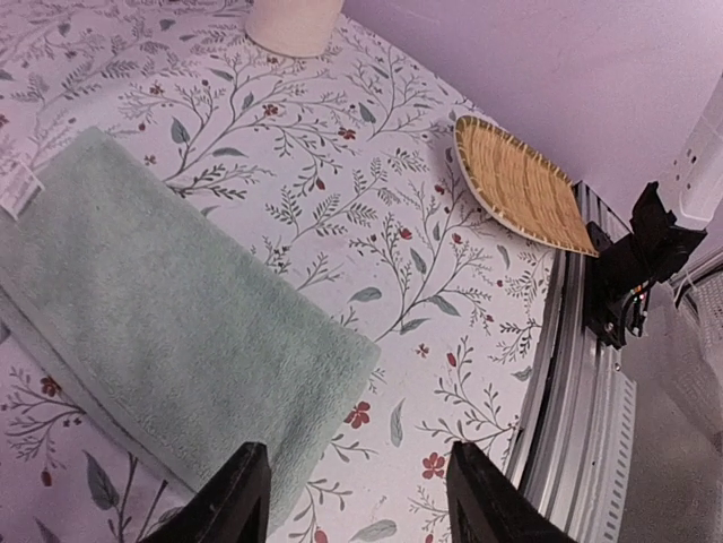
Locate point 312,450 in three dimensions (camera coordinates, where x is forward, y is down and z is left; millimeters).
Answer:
(181, 94, 23)

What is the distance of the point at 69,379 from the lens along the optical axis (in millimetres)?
151

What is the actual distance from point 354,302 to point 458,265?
0.111 m

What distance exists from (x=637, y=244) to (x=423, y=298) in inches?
11.36

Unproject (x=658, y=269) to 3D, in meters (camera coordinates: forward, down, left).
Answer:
(0.335, 0.004, -0.329)

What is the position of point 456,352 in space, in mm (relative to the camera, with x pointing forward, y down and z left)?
(275, 64, -73)

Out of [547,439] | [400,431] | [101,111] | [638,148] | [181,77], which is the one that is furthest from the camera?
[638,148]

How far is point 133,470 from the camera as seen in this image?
152 mm

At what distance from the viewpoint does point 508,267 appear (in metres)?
0.353

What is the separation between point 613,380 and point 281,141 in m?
0.411

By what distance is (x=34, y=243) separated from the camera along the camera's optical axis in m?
0.167

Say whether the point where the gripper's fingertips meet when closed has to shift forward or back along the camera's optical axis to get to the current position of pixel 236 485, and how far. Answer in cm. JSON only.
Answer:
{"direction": "back", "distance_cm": 2.1}

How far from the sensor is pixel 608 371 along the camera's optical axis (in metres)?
0.342

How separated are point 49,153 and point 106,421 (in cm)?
19.6

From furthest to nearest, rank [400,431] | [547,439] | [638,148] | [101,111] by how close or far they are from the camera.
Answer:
[638,148] > [547,439] > [101,111] > [400,431]

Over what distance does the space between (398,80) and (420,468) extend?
1.420 feet

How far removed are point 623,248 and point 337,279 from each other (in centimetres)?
35.1

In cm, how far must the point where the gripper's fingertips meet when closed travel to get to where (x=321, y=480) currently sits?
12.0

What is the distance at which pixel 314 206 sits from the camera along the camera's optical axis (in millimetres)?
287

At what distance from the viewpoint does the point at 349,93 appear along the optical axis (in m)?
0.389

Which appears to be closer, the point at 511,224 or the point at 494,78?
the point at 511,224

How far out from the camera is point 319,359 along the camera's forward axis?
21.2cm

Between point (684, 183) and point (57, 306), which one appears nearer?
point (57, 306)

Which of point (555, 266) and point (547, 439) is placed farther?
point (555, 266)

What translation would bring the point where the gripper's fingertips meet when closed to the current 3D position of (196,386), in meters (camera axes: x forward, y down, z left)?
(0.085, 0.009, 0.083)

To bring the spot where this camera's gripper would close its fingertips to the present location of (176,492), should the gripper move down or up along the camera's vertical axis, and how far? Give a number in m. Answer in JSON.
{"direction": "down", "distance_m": 0.062}

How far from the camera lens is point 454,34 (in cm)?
50.9
